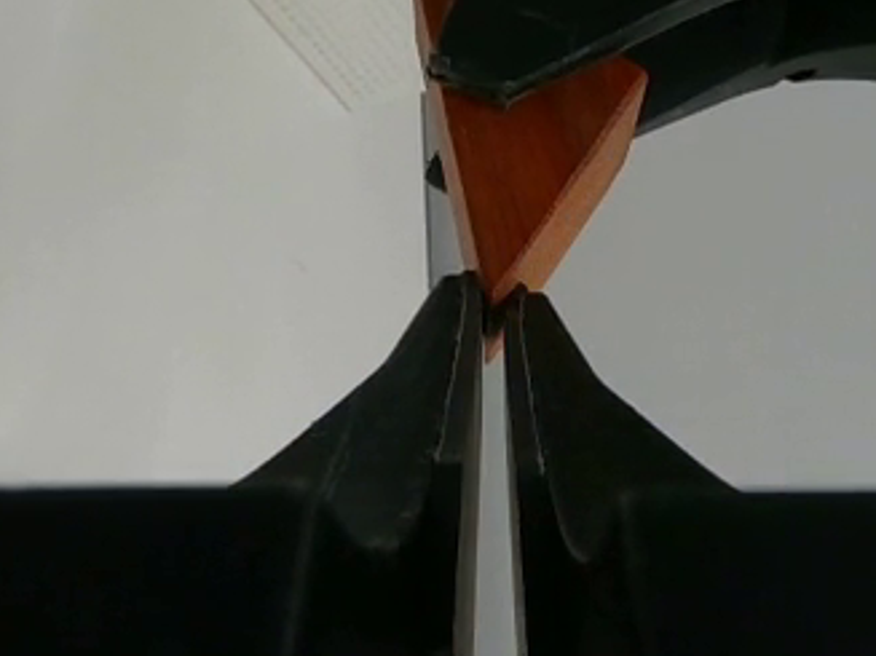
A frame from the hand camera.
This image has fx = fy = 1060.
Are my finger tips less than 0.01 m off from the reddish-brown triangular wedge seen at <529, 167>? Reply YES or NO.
NO
